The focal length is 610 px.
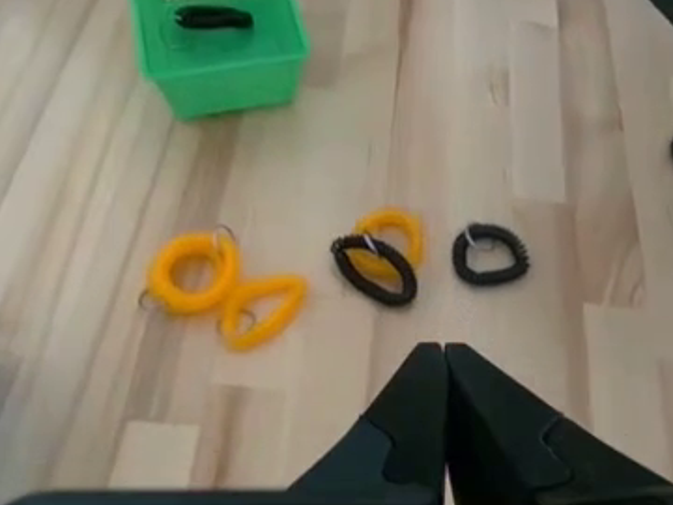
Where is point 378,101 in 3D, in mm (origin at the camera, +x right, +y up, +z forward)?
(34, 118, 478)

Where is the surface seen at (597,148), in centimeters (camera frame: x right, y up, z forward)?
(20.4, 8.1, 45.9)

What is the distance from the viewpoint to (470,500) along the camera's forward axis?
81 millimetres

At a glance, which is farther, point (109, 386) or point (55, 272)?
point (55, 272)

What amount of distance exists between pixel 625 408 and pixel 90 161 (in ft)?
1.302

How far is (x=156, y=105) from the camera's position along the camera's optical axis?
0.473 metres

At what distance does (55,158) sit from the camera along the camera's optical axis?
44.7 centimetres

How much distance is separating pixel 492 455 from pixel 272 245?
0.351m

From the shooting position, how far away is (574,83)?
0.493 meters

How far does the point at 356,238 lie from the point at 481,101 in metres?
0.174

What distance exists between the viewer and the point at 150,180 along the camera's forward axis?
0.438 m

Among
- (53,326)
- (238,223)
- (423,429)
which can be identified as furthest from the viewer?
(238,223)

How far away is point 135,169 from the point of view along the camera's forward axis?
0.444 m

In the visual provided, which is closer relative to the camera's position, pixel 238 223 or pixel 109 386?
pixel 109 386

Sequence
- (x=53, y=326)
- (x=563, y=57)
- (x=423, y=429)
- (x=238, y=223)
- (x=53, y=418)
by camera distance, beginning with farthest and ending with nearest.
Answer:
(x=563, y=57) > (x=238, y=223) > (x=53, y=326) > (x=53, y=418) > (x=423, y=429)

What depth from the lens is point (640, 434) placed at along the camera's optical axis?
350mm

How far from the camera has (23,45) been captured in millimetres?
502

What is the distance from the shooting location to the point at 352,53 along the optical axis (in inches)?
19.88

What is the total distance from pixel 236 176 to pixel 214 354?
0.438 feet

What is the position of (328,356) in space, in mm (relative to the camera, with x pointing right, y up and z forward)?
(-5, -64, 375)

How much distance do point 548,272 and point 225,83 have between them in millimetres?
261

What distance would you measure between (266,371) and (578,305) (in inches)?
8.21

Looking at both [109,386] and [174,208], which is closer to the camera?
[109,386]
